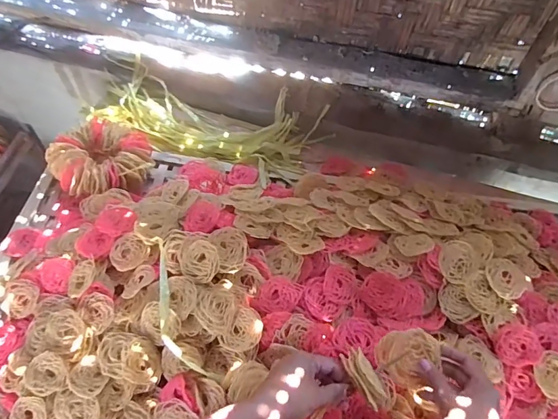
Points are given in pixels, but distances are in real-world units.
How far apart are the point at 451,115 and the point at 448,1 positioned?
10.30 inches

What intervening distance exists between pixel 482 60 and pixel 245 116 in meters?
0.545

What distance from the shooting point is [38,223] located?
840 millimetres

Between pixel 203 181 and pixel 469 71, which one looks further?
pixel 469 71

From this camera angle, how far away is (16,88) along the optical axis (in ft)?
3.795

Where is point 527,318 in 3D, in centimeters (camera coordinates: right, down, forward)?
(38.5, 16.9, 65.4)

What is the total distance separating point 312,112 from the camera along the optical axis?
982mm

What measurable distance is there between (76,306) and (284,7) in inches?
28.15

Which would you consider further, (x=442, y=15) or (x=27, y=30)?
(x=27, y=30)

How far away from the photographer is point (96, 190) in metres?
0.816

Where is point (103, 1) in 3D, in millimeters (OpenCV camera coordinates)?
(-409, -483, 984)

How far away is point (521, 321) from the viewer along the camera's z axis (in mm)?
647

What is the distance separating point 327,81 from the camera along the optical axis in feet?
3.515

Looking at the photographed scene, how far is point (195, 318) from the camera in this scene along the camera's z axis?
0.627 meters

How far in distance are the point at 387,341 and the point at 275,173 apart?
0.469 m

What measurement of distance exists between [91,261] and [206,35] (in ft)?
1.843

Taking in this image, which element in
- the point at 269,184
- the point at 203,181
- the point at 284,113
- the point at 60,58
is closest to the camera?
the point at 203,181

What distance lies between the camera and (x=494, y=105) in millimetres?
917

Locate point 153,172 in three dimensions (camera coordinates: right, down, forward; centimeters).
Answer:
(-27.0, -7.9, 90.8)

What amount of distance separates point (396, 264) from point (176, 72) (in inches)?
27.52

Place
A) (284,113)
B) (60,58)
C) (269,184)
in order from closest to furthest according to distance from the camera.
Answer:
(269,184) → (284,113) → (60,58)

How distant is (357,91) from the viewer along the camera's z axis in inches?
40.53

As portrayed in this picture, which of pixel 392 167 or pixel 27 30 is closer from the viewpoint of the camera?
pixel 392 167
